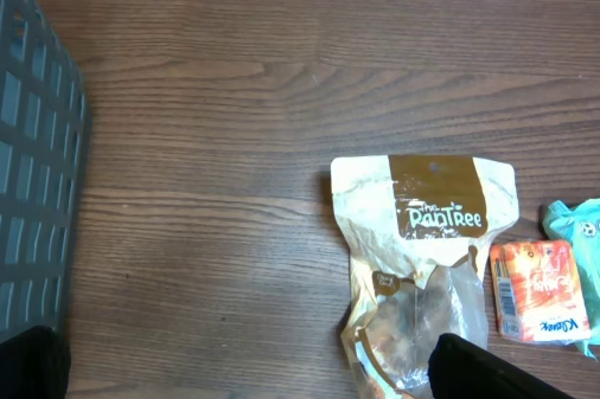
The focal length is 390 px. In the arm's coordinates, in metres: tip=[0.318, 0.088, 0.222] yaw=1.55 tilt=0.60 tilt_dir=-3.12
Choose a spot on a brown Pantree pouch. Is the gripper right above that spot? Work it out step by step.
Brown Pantree pouch: pixel (425, 206)
Going straight down, the gripper lands at: (252, 294)
Gap right in the picture ≈ 0.123 m
Gap up in the picture ≈ 0.066 m
Picture right, in the arm's axes = (cos(yaw), sin(yaw)) = (cos(1.55), sin(1.55)) = (0.021, 1.000)
Picture up, in the arm's axes = (-sin(yaw), cos(yaw)) = (-1.000, 0.021)
Move = gap right * picture right + gap up * picture up = 0.123 * (0.021, 1.000) + 0.066 * (-1.000, 0.021) = (-0.063, 0.124) m
Goal = tip + move = (0.318, 0.088) + (-0.063, 0.124) = (0.255, 0.212) m
Length of the move = sqrt((-0.063)^2 + 0.124^2) = 0.139 m
Lined up (within 0.02 m)? 0.139 >= 0.02, so no
